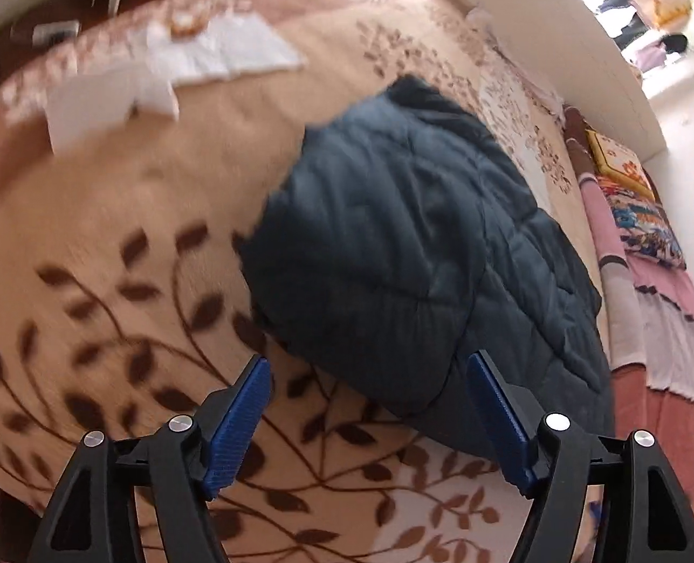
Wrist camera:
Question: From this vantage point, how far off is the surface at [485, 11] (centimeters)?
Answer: 107.4 cm

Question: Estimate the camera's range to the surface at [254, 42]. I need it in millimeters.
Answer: 274 mm

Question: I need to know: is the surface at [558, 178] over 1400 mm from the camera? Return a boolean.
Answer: false

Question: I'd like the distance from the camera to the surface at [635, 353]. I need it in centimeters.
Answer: 52.0 cm

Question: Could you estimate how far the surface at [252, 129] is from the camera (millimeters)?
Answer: 238 mm

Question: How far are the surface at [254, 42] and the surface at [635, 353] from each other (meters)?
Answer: 0.899 m

